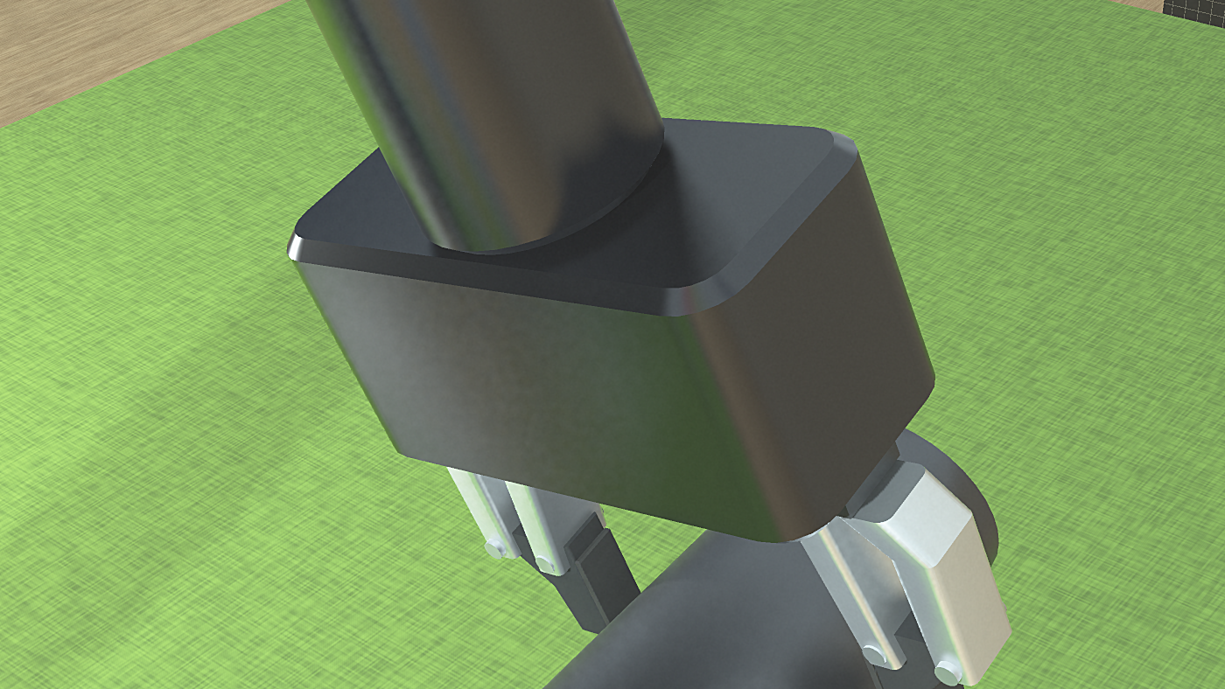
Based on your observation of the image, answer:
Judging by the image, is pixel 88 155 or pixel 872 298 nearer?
pixel 872 298

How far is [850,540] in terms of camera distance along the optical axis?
334mm

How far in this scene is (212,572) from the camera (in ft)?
3.230

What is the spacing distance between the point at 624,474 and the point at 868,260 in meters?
0.054

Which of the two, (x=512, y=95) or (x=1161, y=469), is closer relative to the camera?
(x=512, y=95)

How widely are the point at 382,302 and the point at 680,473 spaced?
6.2cm

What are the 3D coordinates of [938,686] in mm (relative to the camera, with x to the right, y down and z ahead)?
(58, 61, 350)

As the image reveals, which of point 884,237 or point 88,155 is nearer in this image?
point 884,237

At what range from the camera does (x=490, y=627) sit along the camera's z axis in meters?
0.941

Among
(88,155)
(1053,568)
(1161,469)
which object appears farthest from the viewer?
(88,155)

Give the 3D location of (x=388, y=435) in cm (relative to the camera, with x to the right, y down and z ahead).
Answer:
(-4.2, 1.7, 36.8)

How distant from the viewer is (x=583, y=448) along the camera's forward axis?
1.072 feet

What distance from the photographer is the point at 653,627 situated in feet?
1.203

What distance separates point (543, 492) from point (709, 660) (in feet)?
0.168

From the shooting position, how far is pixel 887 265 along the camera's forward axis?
313 mm

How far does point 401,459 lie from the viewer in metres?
1.060

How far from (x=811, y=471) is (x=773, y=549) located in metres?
0.075

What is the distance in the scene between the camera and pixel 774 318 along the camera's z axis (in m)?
0.292

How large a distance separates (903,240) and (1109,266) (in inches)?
5.01

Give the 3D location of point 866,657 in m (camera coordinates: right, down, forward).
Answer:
(0.045, 0.055, 0.346)

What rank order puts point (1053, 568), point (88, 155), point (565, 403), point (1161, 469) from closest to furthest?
point (565, 403)
point (1053, 568)
point (1161, 469)
point (88, 155)

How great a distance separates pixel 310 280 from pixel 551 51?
7.6cm

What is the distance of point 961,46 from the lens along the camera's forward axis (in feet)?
4.861
